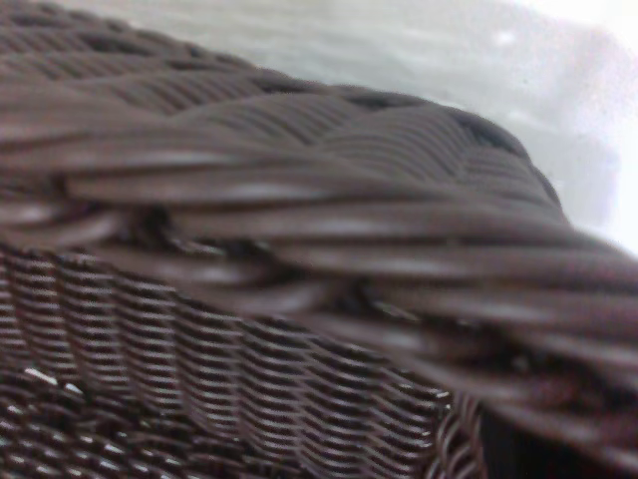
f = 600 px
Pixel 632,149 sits 16.5cm from the camera.
